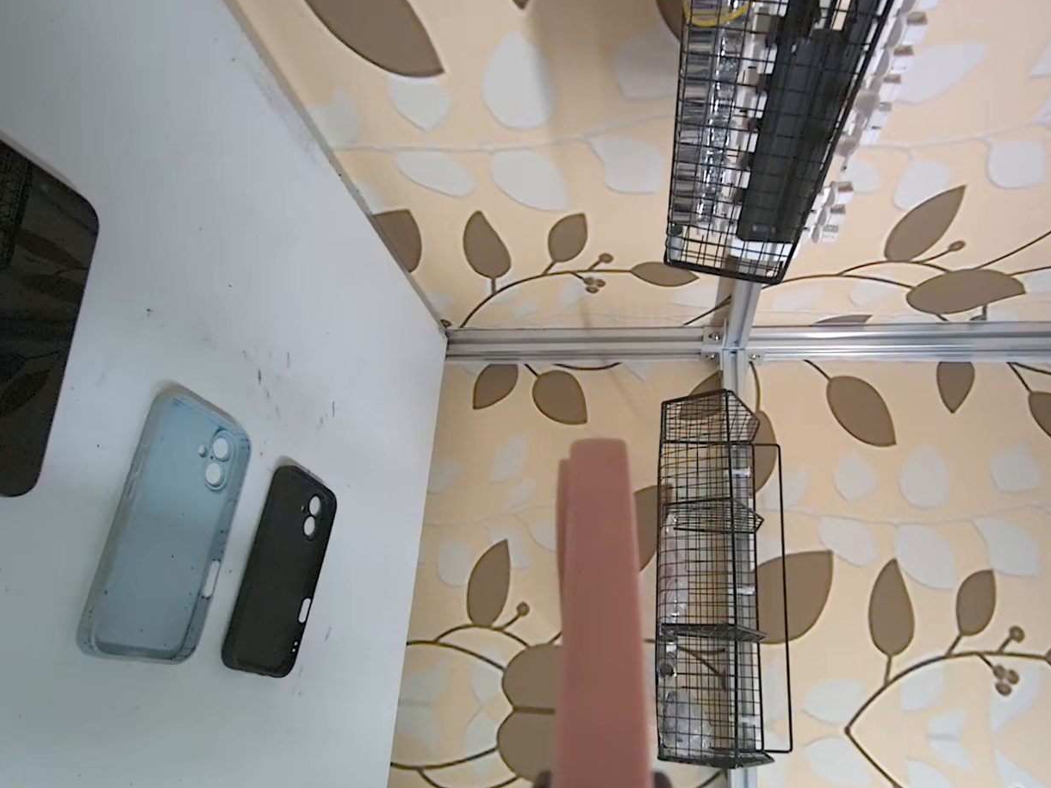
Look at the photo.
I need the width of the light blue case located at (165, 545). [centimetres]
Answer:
Approx. 7.4cm.
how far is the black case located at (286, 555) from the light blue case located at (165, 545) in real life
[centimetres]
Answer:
Approx. 11.3cm.
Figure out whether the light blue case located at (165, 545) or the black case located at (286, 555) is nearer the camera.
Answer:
The light blue case.
